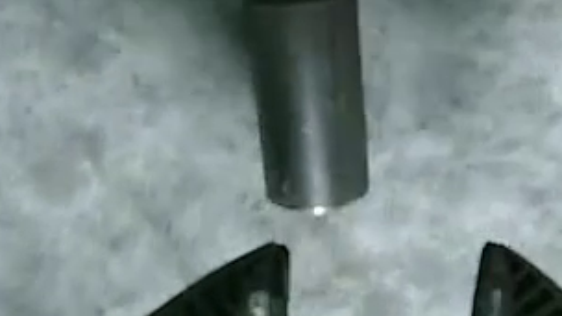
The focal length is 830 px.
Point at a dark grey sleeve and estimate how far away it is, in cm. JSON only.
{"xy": [311, 98], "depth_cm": 13.5}
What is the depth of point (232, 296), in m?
0.114
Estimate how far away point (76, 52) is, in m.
0.142
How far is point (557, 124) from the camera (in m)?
0.150
